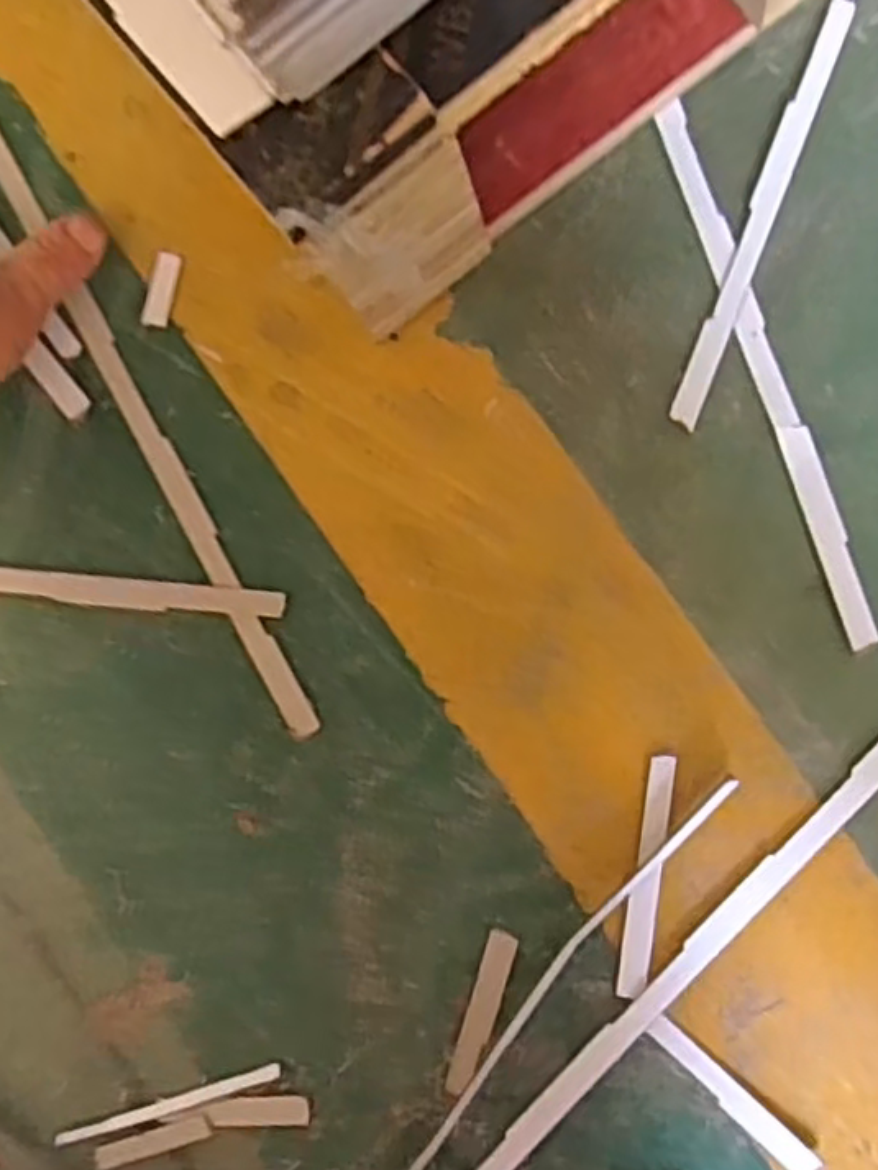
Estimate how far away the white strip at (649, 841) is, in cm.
41.6
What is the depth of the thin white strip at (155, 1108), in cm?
42.1
